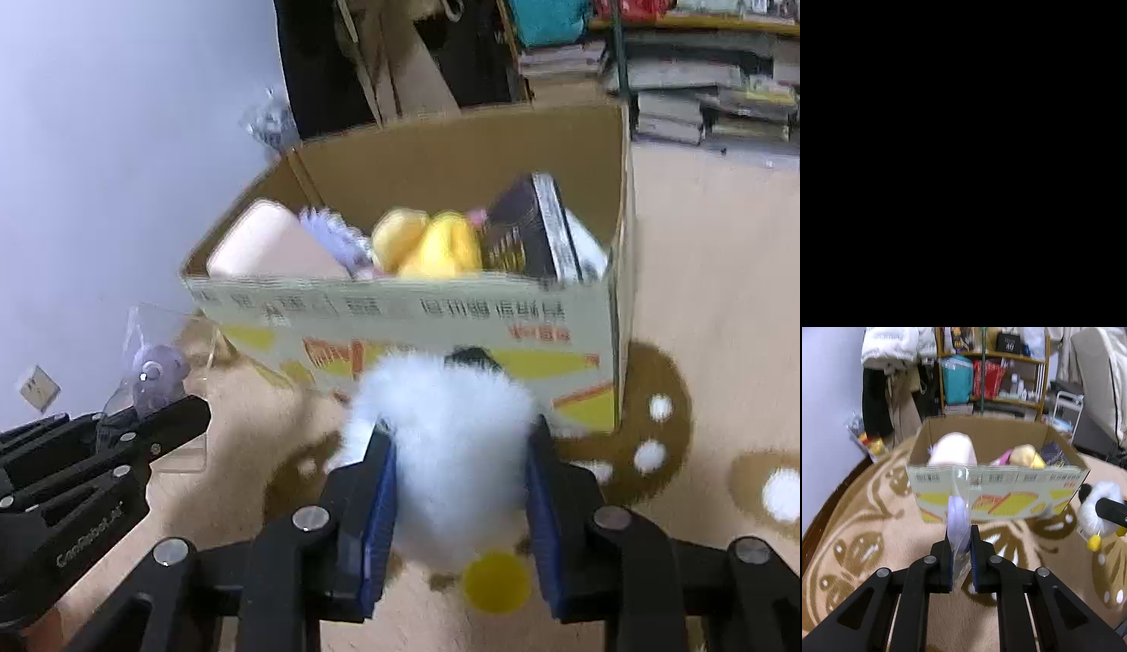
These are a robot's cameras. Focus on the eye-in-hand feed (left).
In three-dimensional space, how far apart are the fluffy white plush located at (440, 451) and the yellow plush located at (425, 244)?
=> 12.3 centimeters.
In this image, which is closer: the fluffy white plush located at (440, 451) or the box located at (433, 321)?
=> The fluffy white plush.
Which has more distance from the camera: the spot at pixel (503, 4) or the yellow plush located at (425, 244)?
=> The spot at pixel (503, 4).
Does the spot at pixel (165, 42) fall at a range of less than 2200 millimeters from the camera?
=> Yes.
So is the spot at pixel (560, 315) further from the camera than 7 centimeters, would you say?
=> Yes.
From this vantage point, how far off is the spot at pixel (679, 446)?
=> 20.0 centimeters.
